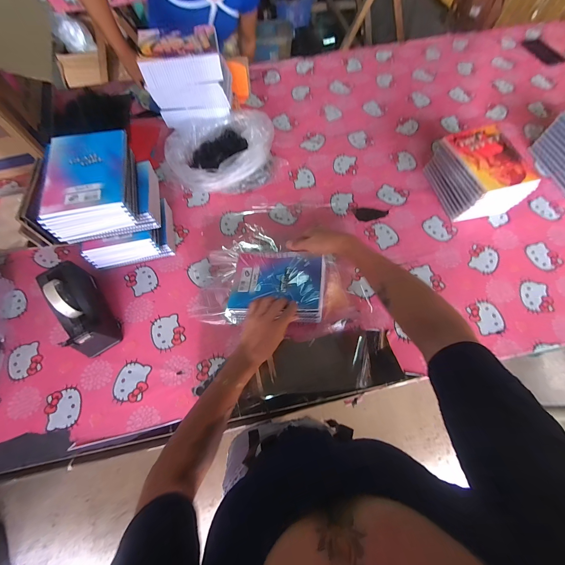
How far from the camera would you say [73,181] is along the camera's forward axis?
1.670ft

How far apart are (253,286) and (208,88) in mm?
585

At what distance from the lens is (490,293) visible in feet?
2.175

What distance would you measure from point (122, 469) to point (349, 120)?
1.844 meters

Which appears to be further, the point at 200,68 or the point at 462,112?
the point at 462,112

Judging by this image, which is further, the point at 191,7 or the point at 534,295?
the point at 191,7

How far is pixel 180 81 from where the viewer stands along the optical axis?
72.5 cm

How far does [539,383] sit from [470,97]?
1.479 meters

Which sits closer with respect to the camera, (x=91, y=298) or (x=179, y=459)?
(x=179, y=459)

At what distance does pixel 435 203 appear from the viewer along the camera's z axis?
77.8 centimetres

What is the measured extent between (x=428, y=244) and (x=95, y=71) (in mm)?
2678

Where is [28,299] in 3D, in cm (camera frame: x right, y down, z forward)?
(-64.6, 4.3, 65.7)

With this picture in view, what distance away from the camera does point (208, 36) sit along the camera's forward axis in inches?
28.69

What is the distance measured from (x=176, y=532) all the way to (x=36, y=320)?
0.626 metres

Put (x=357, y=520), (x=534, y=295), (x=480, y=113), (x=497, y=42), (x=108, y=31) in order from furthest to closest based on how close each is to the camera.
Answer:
(x=497, y=42) > (x=480, y=113) > (x=108, y=31) > (x=534, y=295) > (x=357, y=520)

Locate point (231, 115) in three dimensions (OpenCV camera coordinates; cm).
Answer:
(-15.2, -48.8, 79.1)

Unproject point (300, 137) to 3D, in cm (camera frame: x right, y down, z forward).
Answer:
(5.6, -48.2, 90.2)

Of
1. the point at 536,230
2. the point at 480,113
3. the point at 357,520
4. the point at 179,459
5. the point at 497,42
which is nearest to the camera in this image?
the point at 357,520

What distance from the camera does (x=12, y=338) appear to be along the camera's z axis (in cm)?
61.4

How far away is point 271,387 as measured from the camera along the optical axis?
0.565 meters

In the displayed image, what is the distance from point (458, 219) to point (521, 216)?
0.200 m

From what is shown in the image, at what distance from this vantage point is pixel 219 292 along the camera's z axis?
2.145 ft

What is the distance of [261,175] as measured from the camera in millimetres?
778
